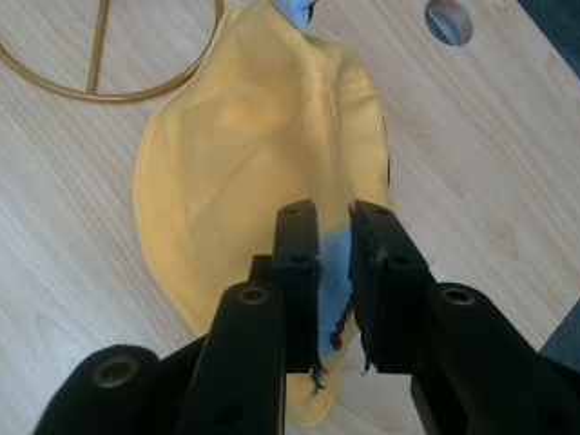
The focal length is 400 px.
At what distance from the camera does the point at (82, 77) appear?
Roughly 25.8 cm.
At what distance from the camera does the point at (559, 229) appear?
Roughly 33.3 cm.
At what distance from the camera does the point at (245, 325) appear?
Roughly 6.4 cm.
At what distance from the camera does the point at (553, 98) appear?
Roughly 36.3 cm.
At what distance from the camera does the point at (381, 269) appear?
Roughly 7.8 cm.
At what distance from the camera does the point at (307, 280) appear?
Roughly 7.8 cm.
